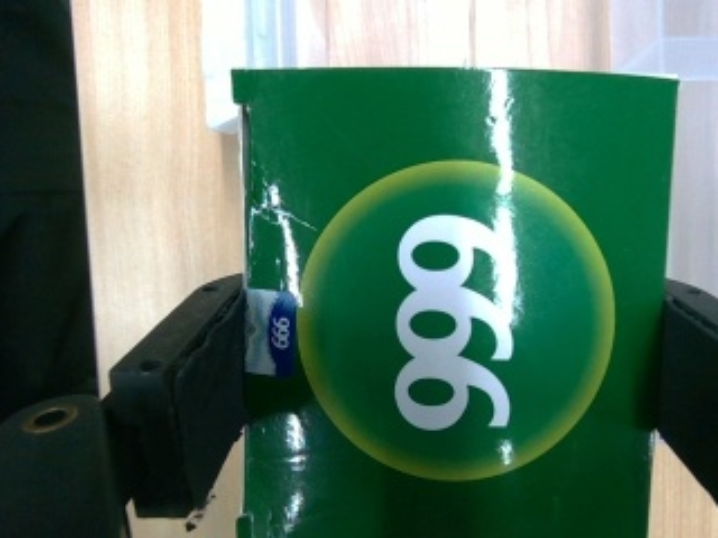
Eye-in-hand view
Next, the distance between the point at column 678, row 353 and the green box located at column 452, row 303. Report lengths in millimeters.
roughly 39 mm
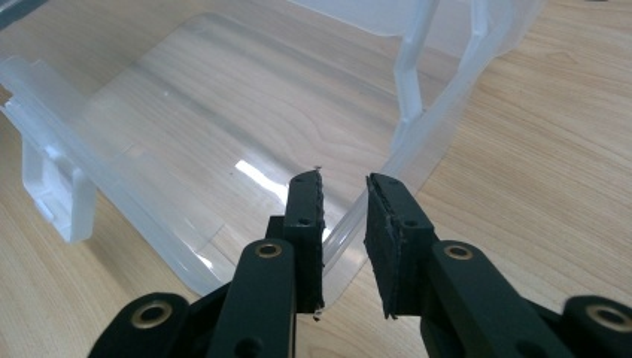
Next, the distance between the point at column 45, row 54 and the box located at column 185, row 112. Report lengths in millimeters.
roughly 219 mm
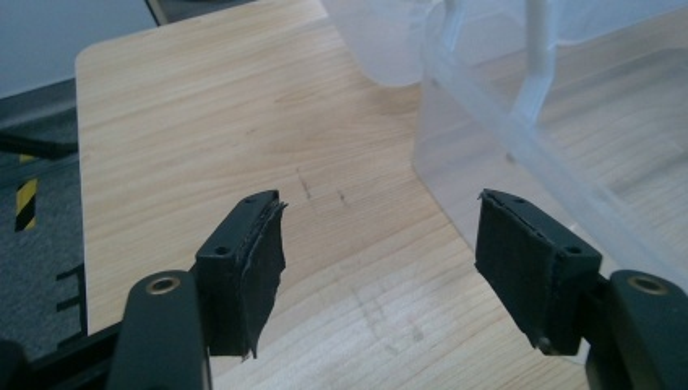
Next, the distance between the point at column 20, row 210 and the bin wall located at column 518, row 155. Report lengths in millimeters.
roughly 1260 mm
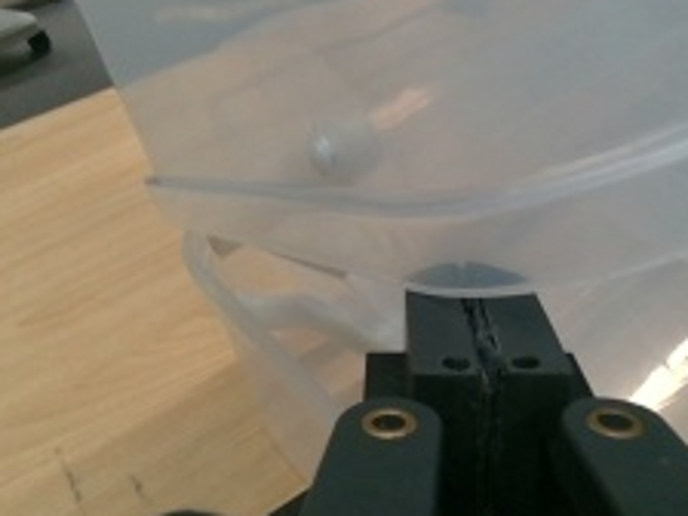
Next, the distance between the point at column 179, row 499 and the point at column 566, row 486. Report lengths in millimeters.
roughly 221 mm
